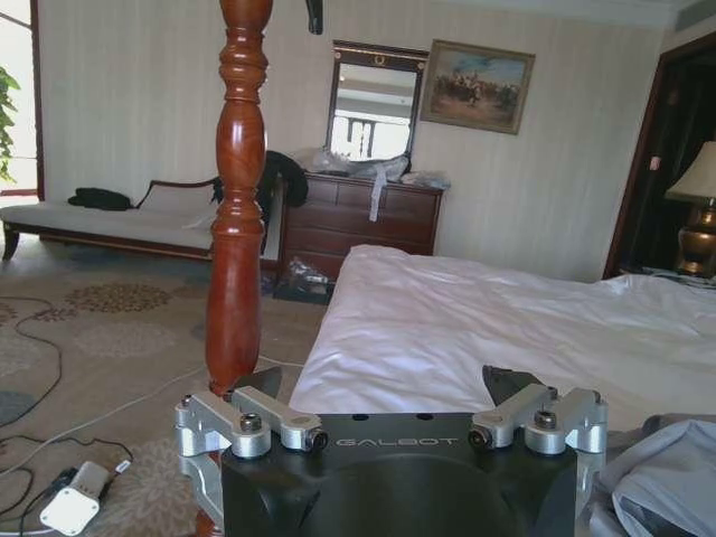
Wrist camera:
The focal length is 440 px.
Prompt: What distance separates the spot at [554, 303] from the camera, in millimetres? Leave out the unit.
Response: 1355

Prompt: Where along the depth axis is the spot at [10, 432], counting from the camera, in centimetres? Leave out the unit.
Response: 139.2

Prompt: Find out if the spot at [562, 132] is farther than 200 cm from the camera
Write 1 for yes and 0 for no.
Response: 1

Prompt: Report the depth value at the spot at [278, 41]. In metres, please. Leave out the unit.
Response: 3.487

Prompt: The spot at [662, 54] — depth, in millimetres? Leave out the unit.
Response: 3389

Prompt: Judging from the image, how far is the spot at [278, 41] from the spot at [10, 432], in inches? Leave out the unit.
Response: 125.3

